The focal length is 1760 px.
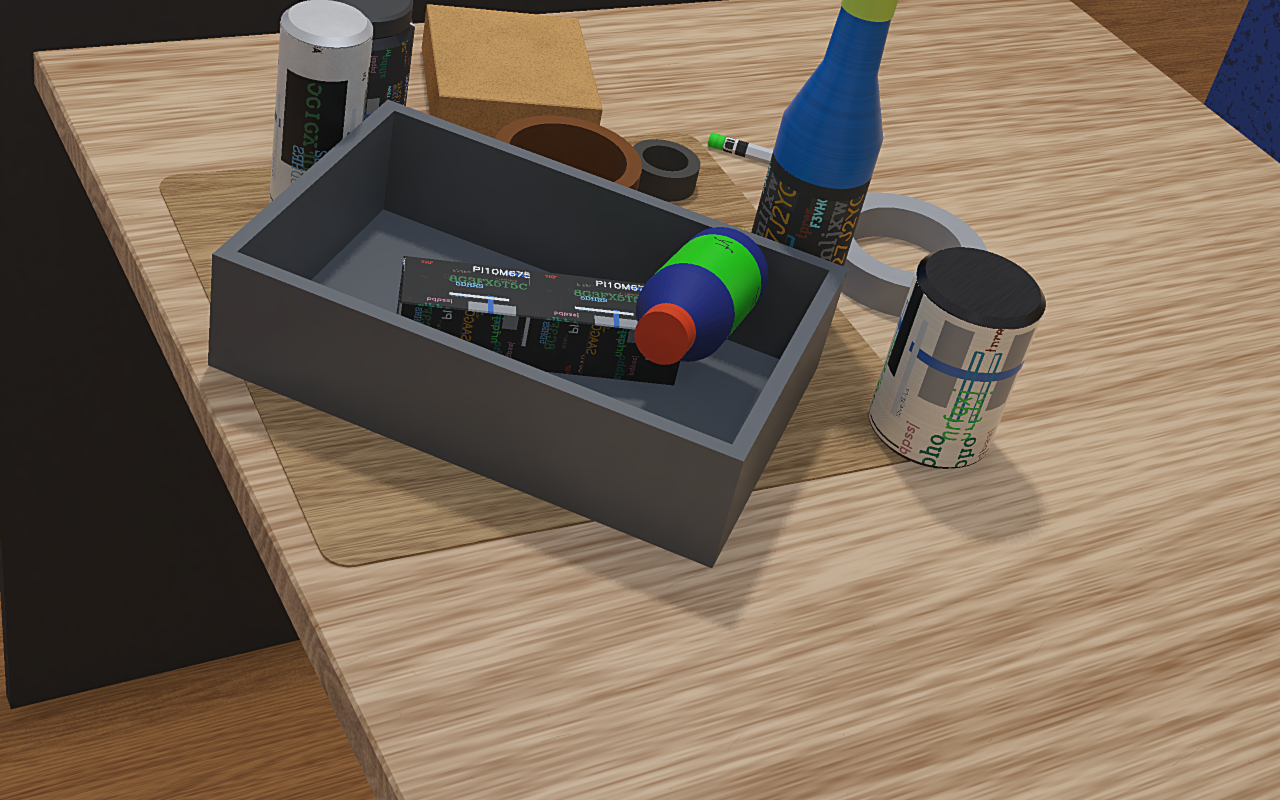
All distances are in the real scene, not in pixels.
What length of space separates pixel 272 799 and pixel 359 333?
1.00 metres

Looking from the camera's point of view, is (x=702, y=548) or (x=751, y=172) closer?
(x=702, y=548)

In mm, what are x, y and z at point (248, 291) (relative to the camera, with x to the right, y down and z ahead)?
(-206, -57, 930)

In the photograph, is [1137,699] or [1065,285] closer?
[1137,699]

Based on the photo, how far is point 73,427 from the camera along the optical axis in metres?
1.62

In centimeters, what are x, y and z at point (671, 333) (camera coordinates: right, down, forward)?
(1.7, -3.5, 92.7)

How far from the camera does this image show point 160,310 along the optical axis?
1.00 m

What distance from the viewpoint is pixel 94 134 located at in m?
1.13

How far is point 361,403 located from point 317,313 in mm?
56

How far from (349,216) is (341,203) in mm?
21

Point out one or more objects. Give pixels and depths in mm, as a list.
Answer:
- bottle [829,140]: 998 mm

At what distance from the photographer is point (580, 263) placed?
42.62 inches

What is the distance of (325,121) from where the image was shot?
1034mm

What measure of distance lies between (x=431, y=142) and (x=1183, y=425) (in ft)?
1.63

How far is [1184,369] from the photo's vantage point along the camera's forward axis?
1.15 meters

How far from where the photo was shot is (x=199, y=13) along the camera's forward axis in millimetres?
1410

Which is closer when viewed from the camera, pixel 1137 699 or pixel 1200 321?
pixel 1137 699

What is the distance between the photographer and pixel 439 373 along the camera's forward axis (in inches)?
35.97
